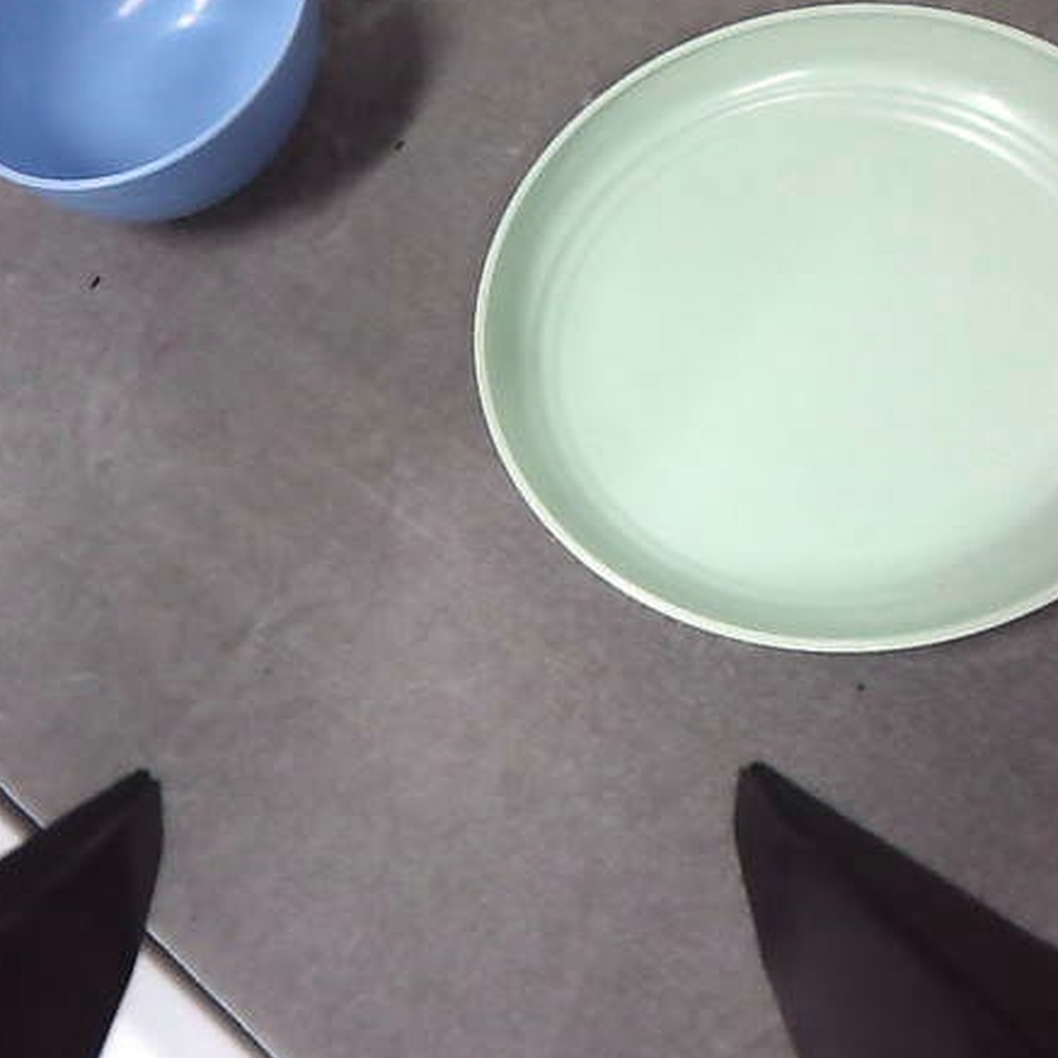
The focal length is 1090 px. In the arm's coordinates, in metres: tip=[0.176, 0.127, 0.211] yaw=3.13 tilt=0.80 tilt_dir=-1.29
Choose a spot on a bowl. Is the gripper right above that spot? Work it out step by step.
Bowl: at (134, 78)
Going straight down, the gripper lands at: (645, 910)
Error right in the picture ~ -0.176 m
Error up in the picture ~ 0.305 m
Picture right, in the arm's axes = (cos(yaw), sin(yaw)) = (cos(3.13), sin(3.13)) = (-1.000, 0.012)
Picture up, in the arm's axes = (-sin(yaw), cos(yaw)) = (-0.012, -1.000)
Move = error right * picture right + error up * picture up = -0.176 * (-1.000, 0.012) + 0.305 * (-0.012, -1.000) = (0.172, -0.307) m
Goal = tip + move = (0.176, 0.127) + (0.172, -0.307) = (0.348, -0.180) m
Length of the move = sqrt(0.172**2 + (-0.307)**2) = 0.352 m
Lined up (within 0.02 m)? 0.352 >= 0.02, so no
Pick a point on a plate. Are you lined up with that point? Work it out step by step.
Plate: at (846, 323)
Going straight down, the gripper lands at: (645, 910)
Error right in the picture ~ 0.070 m
Error up in the picture ~ 0.167 m
Picture right, in the arm's axes = (cos(yaw), sin(yaw)) = (cos(3.13), sin(3.13)) = (-1.000, 0.012)
Picture up, in the arm's axes = (-sin(yaw), cos(yaw)) = (-0.012, -1.000)
Move = error right * picture right + error up * picture up = 0.070 * (-1.000, 0.012) + 0.167 * (-0.012, -1.000) = (-0.072, -0.166) m
Goal = tip + move = (0.176, 0.127) + (-0.072, -0.166) = (0.104, -0.039) m
Length of the move = sqrt((-0.072)**2 + (-0.166)**2) = 0.181 m
Lined up (within 0.02 m)? 0.181 >= 0.02, so no
